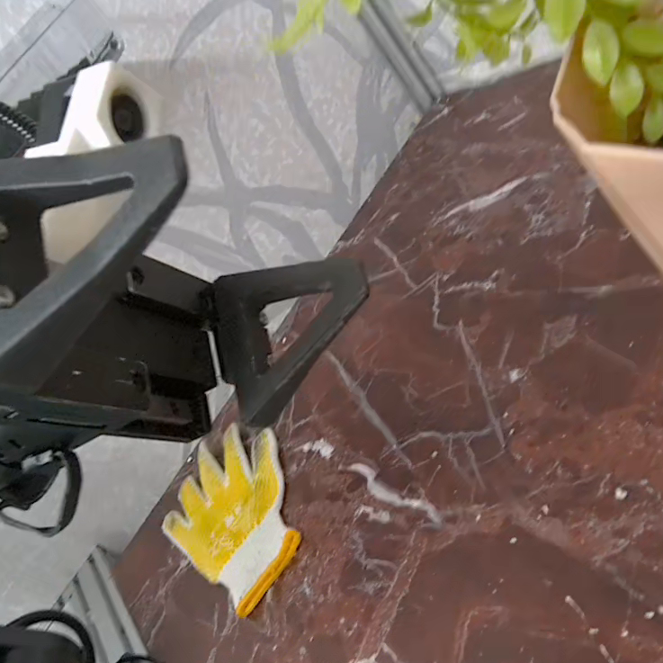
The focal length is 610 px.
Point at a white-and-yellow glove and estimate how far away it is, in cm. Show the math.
Location: (228, 531)
Endpoints: (190, 560), (283, 475)
Apparent span = sqrt((283 - 190)^2 + (560 - 475)^2) = 126 px
Real span: about 12.3 cm
Distance = focal length * real span / apparent span = 610 * 12.3 / 126 = 59.5 cm
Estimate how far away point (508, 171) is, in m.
0.592
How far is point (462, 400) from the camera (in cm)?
46.3
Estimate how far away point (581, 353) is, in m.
0.408
